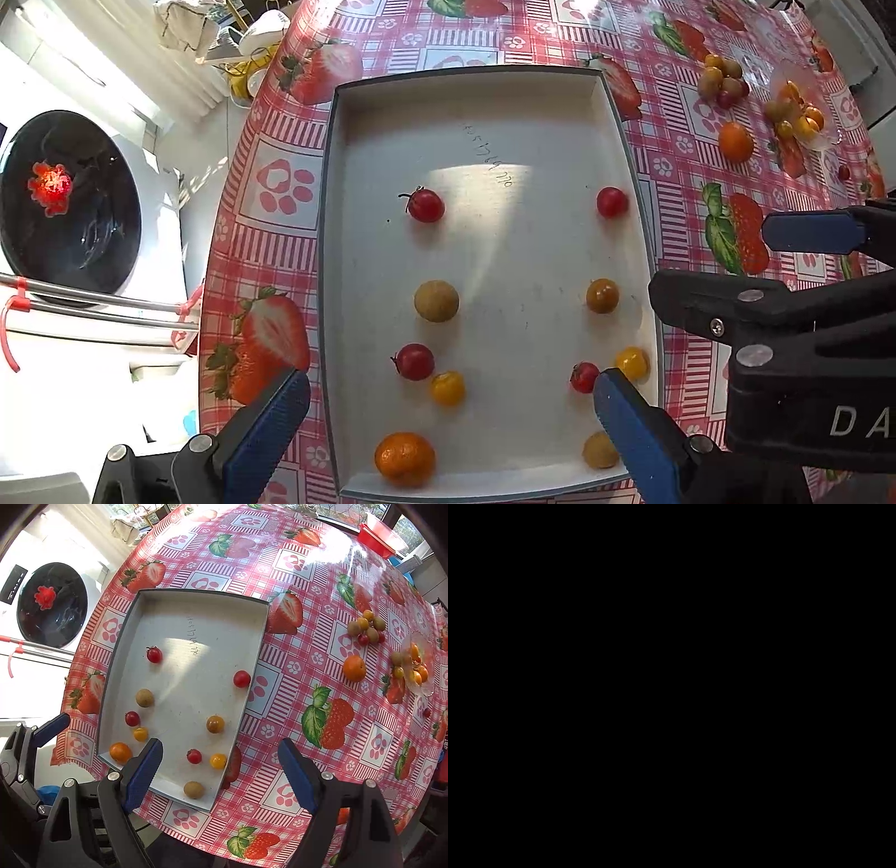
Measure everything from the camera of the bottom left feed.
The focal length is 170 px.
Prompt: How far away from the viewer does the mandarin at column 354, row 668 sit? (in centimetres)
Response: Looks like 17.8 cm.

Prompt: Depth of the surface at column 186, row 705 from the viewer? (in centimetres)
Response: It's 23.5 cm away.

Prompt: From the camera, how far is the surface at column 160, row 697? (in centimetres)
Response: Somewhere near 24.1 cm.

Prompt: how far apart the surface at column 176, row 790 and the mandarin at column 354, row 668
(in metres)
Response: Best guess: 0.310 m.

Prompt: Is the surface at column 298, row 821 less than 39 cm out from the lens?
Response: yep

